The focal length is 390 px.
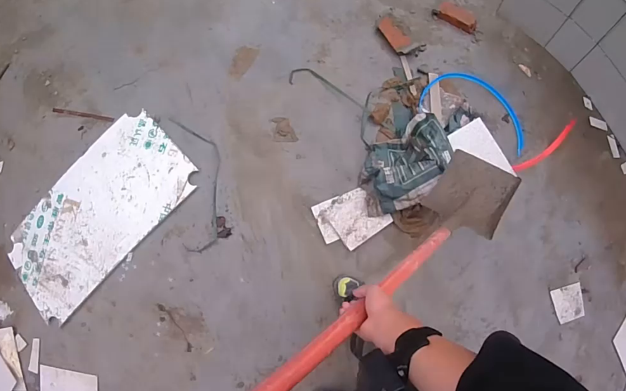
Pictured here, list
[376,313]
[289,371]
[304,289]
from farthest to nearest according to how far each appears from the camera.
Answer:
1. [304,289]
2. [376,313]
3. [289,371]

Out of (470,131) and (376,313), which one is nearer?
(376,313)

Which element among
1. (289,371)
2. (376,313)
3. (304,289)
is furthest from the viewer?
(304,289)

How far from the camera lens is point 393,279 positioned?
671 millimetres

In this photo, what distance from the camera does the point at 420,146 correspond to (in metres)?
1.372

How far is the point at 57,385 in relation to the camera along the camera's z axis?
1202mm

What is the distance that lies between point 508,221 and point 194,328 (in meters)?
1.265

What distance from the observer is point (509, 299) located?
4.301 ft

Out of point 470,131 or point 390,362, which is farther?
point 470,131

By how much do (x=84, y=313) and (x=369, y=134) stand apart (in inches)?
51.67

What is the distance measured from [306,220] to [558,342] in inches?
44.47

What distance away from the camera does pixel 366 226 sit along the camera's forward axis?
4.452 ft

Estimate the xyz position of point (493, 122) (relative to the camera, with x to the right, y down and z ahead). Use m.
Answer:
(0.754, -0.325, 1.500)

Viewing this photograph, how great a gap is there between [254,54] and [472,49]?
99.6 cm

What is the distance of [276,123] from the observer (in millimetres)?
1486

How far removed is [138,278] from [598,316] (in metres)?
1.895

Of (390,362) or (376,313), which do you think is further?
(376,313)

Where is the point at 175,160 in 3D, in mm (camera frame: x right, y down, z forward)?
(-522, -143, 1421)

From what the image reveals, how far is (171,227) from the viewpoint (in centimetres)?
137.4

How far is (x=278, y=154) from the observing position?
145.5 centimetres

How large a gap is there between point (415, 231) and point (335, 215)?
0.971 feet

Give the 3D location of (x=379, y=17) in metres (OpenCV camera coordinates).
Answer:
(0.300, -0.815, 1.625)

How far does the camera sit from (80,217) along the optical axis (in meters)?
1.370
